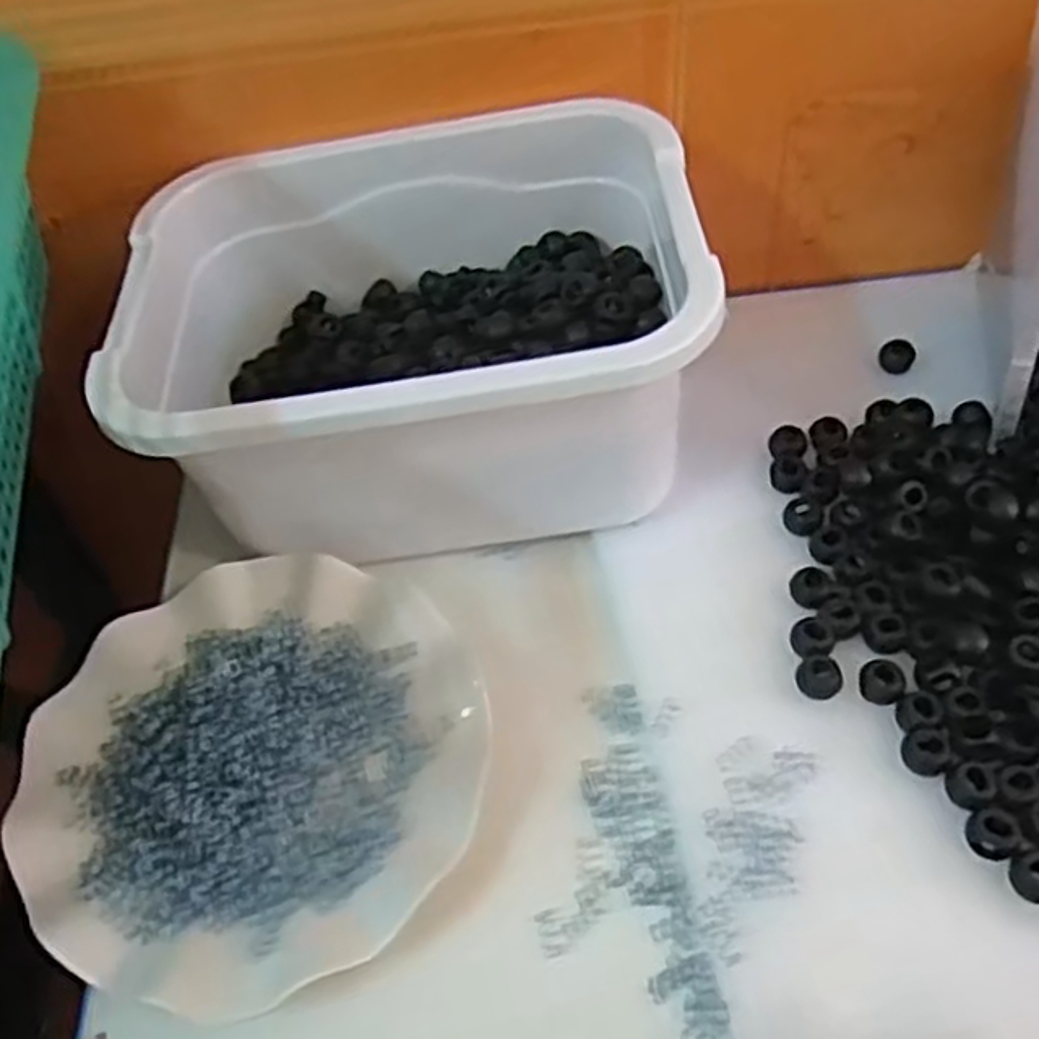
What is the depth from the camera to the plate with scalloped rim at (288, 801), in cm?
40.4
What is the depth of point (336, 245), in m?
0.413
